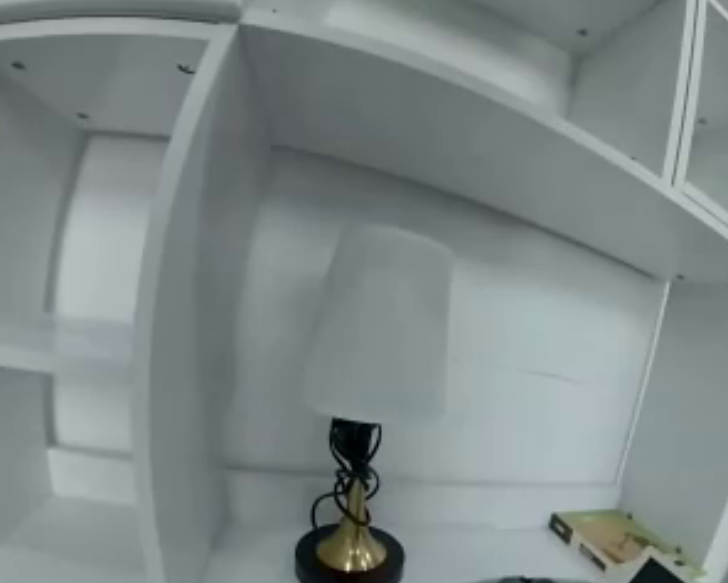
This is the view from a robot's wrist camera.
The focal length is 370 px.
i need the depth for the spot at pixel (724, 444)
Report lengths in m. Roughly 0.336 m from the viewpoint.
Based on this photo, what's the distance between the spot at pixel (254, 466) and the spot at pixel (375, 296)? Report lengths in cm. Close to 32.6 cm.
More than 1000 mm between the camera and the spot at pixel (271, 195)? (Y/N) N
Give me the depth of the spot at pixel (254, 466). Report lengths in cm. 50.1 cm or so.
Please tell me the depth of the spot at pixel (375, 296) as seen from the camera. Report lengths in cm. It's roughly 33.8 cm from the lens.
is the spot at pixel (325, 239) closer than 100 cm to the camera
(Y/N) Y
